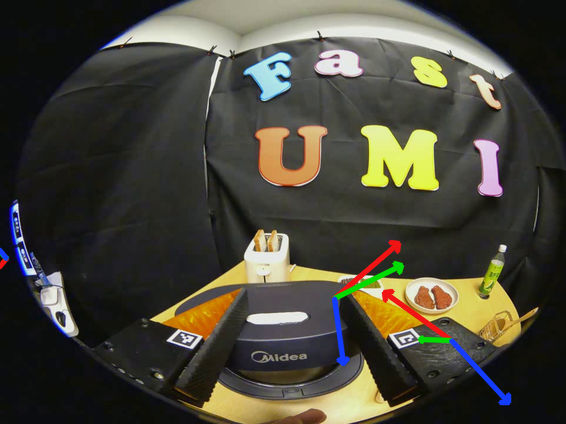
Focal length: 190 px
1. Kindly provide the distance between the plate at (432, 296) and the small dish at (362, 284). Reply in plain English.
As the crow flies, the plate at (432, 296) to the small dish at (362, 284) is 9.6 inches.
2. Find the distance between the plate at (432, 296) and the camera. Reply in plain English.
By my estimate, the plate at (432, 296) is 14.8 inches from the camera.
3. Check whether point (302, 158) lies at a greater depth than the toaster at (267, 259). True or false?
true
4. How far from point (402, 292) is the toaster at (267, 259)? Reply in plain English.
Measured point to point, the toaster at (267, 259) and point (402, 292) are 17.1 inches apart.
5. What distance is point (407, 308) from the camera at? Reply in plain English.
The z-distance from the camera to point (407, 308) is 14.6 inches.
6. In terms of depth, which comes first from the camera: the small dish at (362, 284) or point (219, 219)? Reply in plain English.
Of the small dish at (362, 284) and point (219, 219), the lower depth value goes to the small dish at (362, 284).
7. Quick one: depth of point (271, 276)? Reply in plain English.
The distance from the camera to point (271, 276) comes out to 18.5 inches.
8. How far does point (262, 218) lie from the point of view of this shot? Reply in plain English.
The z-distance from the camera to point (262, 218) is 31.9 inches.
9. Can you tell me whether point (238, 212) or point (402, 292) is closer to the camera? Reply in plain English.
Of point (238, 212) and point (402, 292), the one in front from the camera's view is point (402, 292).
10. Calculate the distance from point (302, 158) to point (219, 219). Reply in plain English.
The straight-line distance between point (302, 158) and point (219, 219) is 20.3 inches.
